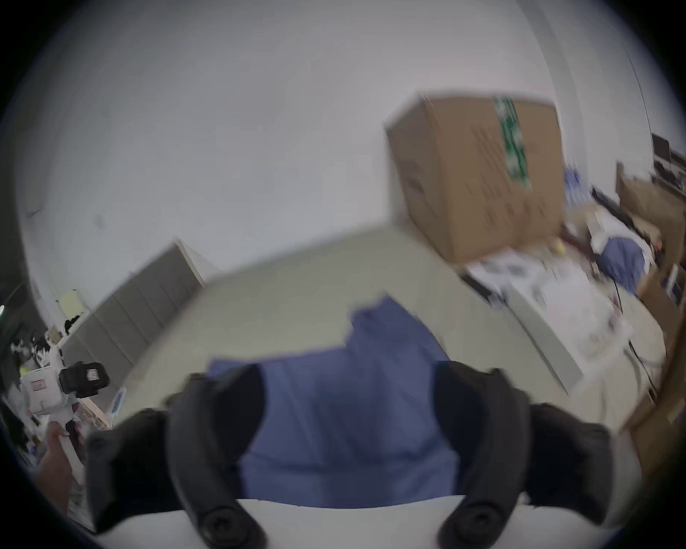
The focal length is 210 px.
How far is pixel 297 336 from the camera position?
0.568 metres

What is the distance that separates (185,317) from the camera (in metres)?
0.956

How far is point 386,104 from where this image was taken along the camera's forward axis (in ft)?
2.747

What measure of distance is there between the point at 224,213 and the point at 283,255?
47.6cm

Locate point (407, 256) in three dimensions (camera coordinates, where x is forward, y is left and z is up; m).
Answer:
(0.749, -0.238, 0.066)

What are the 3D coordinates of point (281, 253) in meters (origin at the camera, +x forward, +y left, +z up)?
(1.254, 0.380, 0.126)

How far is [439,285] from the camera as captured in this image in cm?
56.1

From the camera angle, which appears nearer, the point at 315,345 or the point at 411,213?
the point at 315,345

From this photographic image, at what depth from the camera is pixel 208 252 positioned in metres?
1.284

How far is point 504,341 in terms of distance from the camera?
0.337 meters

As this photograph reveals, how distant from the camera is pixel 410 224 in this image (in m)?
1.010

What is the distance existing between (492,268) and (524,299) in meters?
0.206

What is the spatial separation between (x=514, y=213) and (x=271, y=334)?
85.8 cm

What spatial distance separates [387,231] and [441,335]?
2.280 ft

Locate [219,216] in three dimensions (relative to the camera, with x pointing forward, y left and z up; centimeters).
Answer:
(116.0, 78.2, 36.4)

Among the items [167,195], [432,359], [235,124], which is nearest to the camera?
[432,359]

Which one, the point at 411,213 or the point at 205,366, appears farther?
the point at 411,213

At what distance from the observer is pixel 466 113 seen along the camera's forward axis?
1.240 ft

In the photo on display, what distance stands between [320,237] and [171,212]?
3.635ft

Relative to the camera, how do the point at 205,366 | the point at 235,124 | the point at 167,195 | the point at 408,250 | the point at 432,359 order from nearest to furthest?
1. the point at 432,359
2. the point at 205,366
3. the point at 408,250
4. the point at 235,124
5. the point at 167,195

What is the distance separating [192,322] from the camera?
2.855ft

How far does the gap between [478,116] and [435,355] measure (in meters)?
0.608

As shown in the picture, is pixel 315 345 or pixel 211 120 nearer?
pixel 315 345
